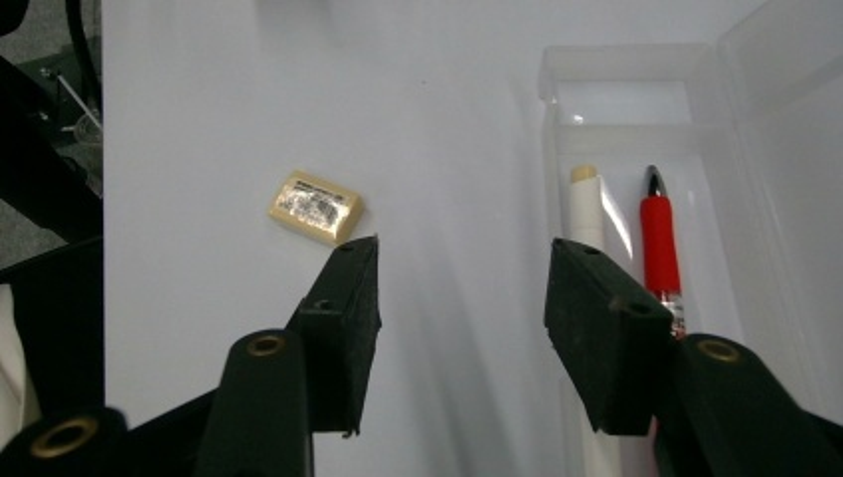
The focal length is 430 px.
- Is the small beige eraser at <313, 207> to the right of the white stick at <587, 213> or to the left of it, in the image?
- Left.
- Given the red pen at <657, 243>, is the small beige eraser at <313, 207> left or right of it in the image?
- Left.
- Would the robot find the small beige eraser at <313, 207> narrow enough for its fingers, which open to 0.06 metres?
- Yes.
